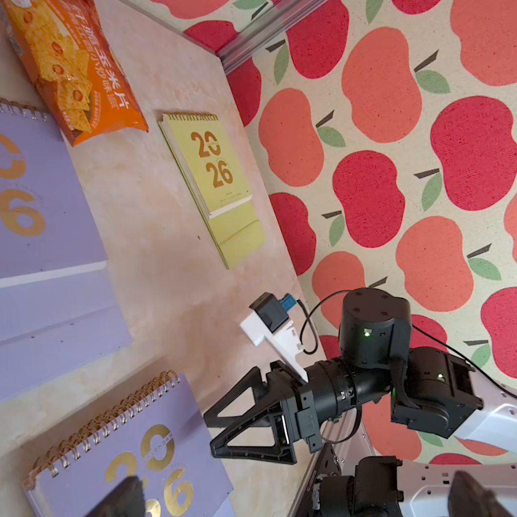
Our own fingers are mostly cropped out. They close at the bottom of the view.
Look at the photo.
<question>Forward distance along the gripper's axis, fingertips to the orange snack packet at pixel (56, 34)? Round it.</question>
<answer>Roughly 30 cm</answer>
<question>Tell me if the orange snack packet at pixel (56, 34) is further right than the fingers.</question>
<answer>No</answer>
